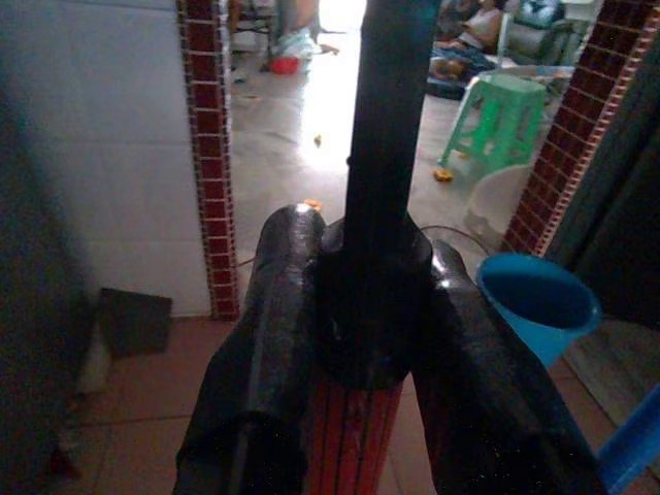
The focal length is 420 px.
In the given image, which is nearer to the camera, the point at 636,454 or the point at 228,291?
the point at 636,454

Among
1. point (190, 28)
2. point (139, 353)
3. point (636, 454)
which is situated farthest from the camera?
point (139, 353)

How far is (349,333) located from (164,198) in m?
0.885

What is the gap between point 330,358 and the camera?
3.26 inches

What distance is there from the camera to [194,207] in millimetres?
897

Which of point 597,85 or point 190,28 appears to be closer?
point 190,28

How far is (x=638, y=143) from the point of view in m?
1.004

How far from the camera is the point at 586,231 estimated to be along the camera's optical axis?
115.6 cm

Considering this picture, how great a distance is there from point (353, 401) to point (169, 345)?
3.394 feet

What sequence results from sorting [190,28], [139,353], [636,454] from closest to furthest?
[636,454]
[190,28]
[139,353]

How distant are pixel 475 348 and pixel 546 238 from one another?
48.77 inches

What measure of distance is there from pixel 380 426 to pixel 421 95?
0.069 meters

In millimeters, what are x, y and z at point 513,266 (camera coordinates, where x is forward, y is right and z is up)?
(1040, 443, -53)

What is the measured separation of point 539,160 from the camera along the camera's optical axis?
3.878ft

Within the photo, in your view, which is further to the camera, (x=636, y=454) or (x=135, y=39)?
(x=135, y=39)

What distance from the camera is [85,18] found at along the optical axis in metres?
0.678

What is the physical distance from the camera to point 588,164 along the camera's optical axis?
1043 mm

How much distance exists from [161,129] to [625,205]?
3.644 ft

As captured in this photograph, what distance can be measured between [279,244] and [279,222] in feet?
0.038

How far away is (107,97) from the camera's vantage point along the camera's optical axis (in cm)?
75.3

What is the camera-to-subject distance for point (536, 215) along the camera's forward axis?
1.192 m

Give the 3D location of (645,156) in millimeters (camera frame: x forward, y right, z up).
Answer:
(1001, 741, 212)

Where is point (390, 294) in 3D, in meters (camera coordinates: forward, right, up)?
(0.073, 0.010, -0.008)
